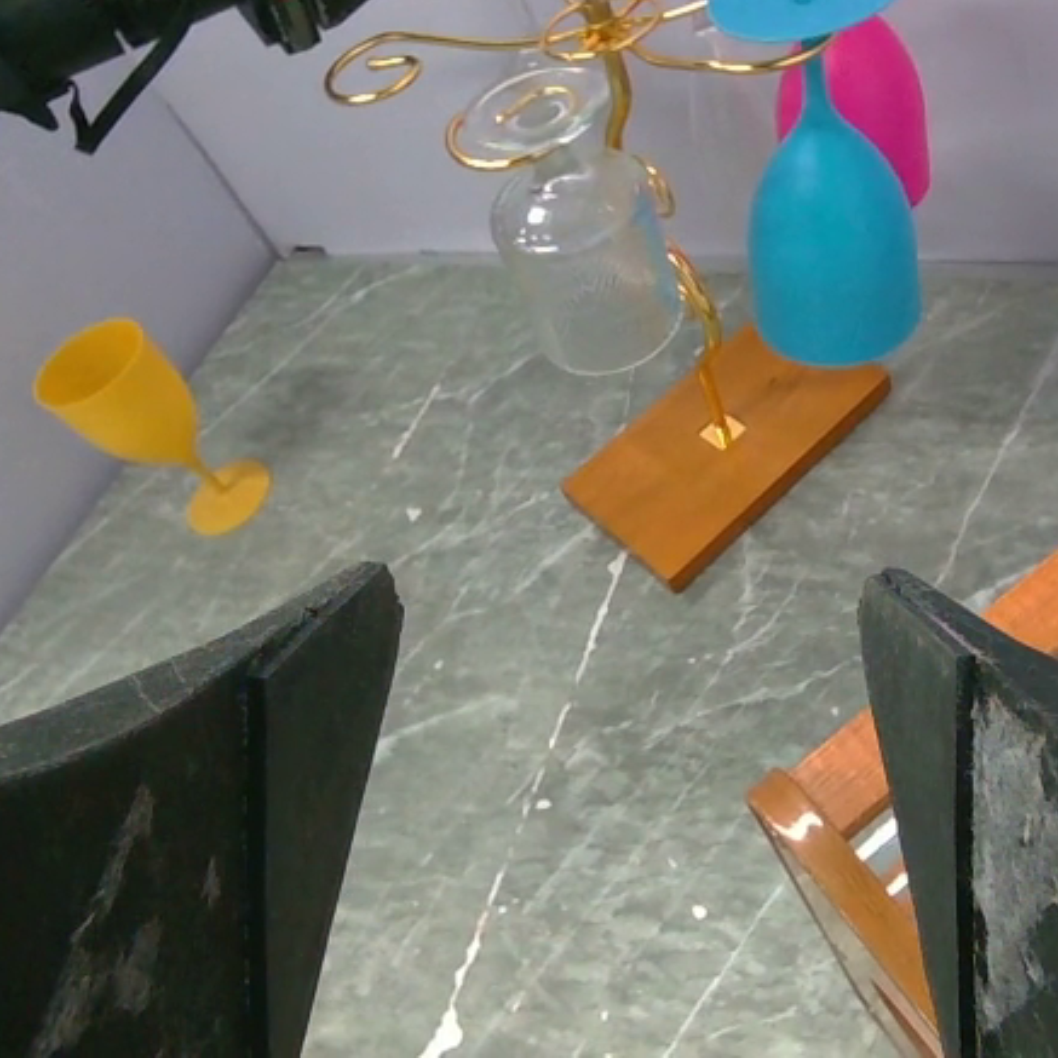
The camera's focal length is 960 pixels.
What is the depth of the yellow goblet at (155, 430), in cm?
69.7
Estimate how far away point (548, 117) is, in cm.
35.1
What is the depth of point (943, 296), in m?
0.711
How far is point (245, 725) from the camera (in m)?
0.092
